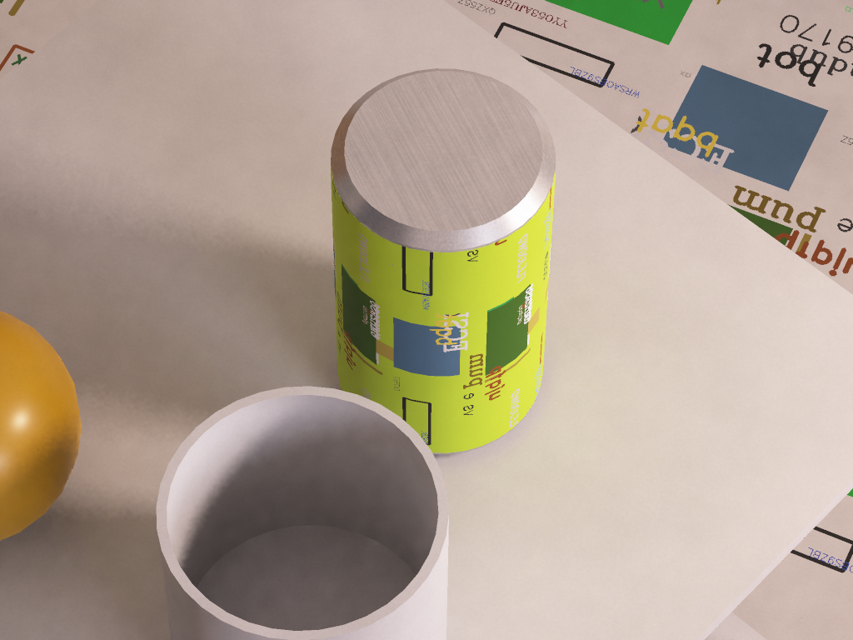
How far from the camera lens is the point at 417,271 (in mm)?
959

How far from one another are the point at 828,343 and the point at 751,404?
35mm

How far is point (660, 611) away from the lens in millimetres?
1018

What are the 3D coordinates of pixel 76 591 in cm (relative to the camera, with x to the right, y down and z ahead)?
(-10.8, 8.4, 102.1)

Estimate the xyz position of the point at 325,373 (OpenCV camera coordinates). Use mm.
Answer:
(-33, 17, 1065)

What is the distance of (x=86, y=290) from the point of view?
3.552 feet

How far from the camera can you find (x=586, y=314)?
1078 mm

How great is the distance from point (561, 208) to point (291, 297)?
0.096 m

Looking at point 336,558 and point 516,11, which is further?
point 516,11

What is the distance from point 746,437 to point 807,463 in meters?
0.021

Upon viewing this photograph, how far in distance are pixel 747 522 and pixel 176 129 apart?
0.240 m

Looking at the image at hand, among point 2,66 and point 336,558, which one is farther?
point 2,66

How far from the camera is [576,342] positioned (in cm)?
107.3

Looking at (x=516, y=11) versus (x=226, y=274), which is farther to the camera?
(x=516, y=11)

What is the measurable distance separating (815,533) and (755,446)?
57.7 cm

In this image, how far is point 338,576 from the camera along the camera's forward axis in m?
1.020

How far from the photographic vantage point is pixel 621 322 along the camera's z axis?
1.077 meters

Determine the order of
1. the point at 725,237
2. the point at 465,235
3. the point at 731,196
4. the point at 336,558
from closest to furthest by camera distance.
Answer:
1. the point at 465,235
2. the point at 336,558
3. the point at 725,237
4. the point at 731,196

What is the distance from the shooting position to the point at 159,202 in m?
1.102

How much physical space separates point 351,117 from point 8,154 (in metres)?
0.186

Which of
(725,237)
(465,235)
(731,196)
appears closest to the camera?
(465,235)

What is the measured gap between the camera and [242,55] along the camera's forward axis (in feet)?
3.728

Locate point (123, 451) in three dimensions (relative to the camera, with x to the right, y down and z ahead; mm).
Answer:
(-96, 42, 1049)
